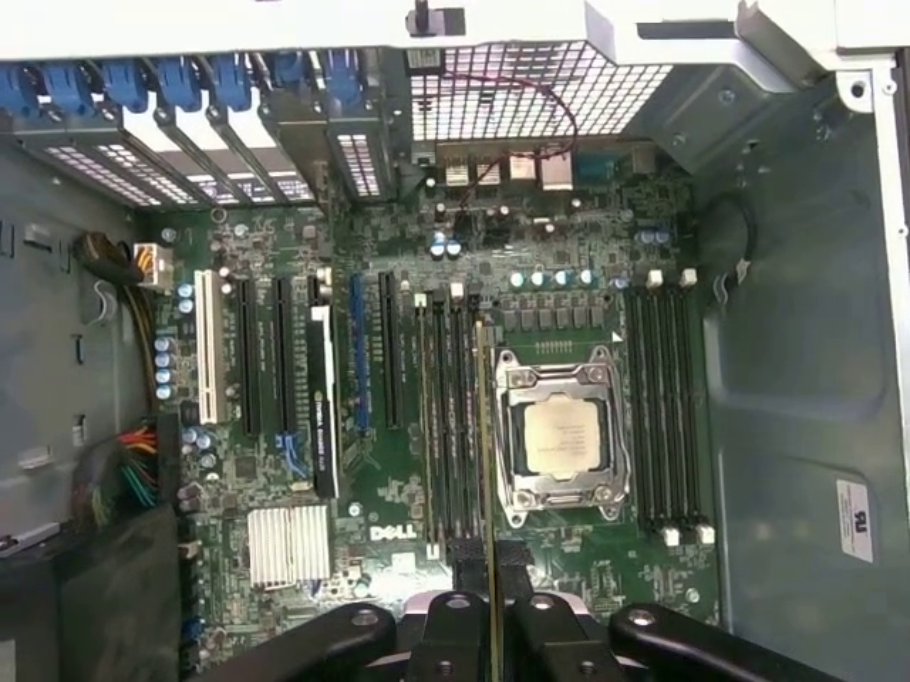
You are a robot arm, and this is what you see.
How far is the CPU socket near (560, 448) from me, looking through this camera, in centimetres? 32.5 centimetres
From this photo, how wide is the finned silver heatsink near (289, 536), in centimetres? 4.4 centimetres
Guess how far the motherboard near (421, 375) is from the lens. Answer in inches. 12.9 inches
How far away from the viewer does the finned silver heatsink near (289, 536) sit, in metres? 0.314 metres
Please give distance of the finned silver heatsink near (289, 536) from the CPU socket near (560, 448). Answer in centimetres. 16.1 centimetres
